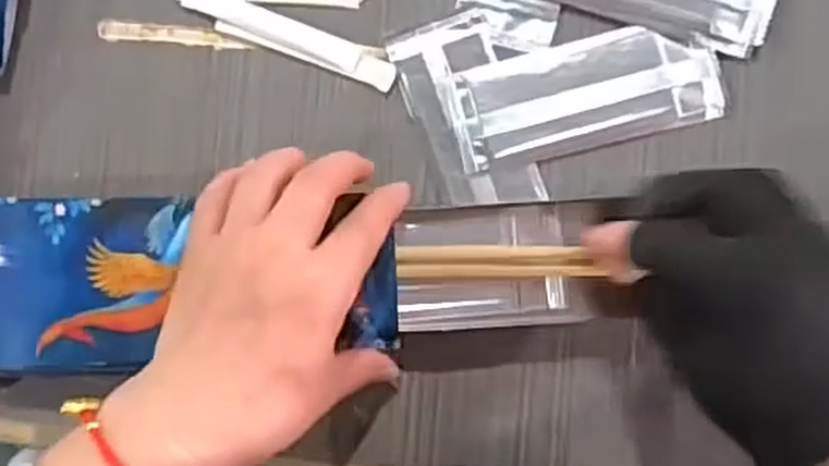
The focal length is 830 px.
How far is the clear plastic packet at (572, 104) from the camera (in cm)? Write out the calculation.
Edge pixels: (458, 125), (717, 63)
True size ≈ 12.4 cm
Size in the image = √((717 − 458)² + (125 − 63)²) = 266 px
Distance from the camera = focal length × true size / size in the image = 830 × 12.4 / 266 = 38.7 cm
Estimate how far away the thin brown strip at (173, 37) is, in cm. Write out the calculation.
Edge pixels: (96, 31), (246, 43)
True size ≈ 7.5 cm
Size in the image = √((246 − 96)² + (43 − 31)²) = 150 px
Distance from the camera = focal length × true size / size in the image = 830 × 7.5 / 150 = 41.5 cm
